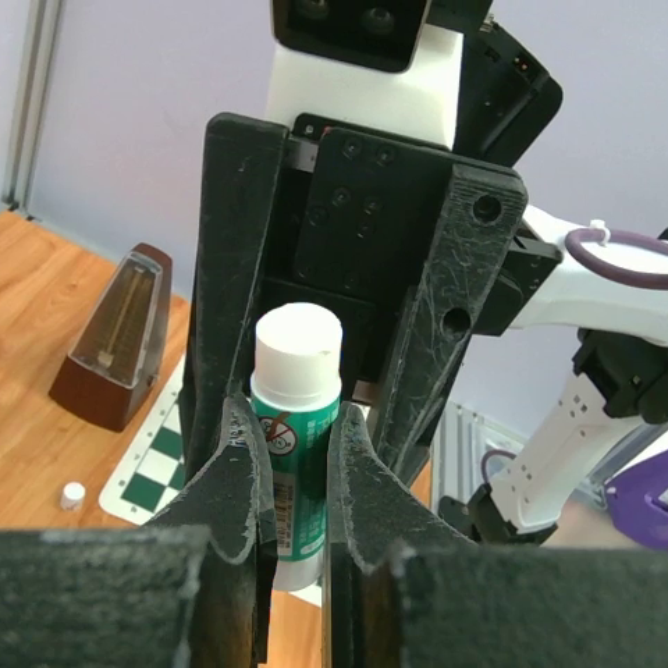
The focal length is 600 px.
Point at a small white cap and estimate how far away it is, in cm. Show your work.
Location: (297, 333)
Opposite edges: (295, 410), (298, 302)
Size in pixels = sqrt((298 - 295)^2 + (410 - 302)^2) = 108 px
Real size ≈ 2.2 cm
Depth = focal length * real size / size in pixels = 600 * 2.2 / 108 = 12.2 cm
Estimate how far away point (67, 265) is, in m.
0.832
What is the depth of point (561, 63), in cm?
69.3
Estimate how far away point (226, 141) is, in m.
0.163
